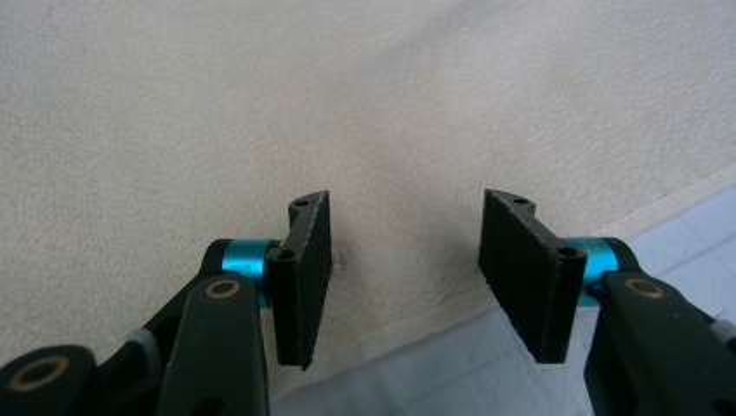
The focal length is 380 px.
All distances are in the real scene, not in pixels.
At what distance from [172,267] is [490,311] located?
0.091 m

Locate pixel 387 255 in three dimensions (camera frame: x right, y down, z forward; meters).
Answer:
(0.006, 0.014, 0.110)

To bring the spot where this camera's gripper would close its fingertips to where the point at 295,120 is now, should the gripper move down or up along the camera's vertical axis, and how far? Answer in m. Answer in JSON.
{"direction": "up", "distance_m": 0.037}

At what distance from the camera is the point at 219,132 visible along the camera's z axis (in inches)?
5.19

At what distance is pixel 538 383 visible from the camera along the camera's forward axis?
0.308 feet

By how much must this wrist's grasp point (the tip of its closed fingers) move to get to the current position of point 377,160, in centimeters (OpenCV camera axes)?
(-0.6, -2.2, 1.2)

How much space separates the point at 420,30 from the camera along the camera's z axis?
0.153 m

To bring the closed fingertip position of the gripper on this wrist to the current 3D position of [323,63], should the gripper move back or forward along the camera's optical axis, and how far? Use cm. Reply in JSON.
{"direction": "forward", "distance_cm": 3.3}

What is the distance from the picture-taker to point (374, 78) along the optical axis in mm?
141

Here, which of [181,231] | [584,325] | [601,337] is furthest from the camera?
[181,231]

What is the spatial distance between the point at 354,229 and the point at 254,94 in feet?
0.219

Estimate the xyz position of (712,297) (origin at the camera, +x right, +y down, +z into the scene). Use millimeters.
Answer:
(94, 25, 102)

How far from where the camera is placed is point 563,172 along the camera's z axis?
0.121m

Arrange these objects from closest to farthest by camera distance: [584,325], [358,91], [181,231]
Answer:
[584,325] → [181,231] → [358,91]

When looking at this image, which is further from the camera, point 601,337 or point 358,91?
point 358,91

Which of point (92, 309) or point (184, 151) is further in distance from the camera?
point (184, 151)

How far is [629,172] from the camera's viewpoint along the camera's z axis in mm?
120

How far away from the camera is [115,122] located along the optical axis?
135mm

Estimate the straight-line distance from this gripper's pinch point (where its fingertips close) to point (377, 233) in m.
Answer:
0.006

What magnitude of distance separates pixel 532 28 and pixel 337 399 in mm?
152

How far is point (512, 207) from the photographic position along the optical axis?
8.1 centimetres

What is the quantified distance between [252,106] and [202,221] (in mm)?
47

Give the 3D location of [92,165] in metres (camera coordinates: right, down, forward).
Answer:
(-0.093, -0.014, 0.127)

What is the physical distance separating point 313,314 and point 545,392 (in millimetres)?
62

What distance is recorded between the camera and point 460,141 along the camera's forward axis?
0.128m
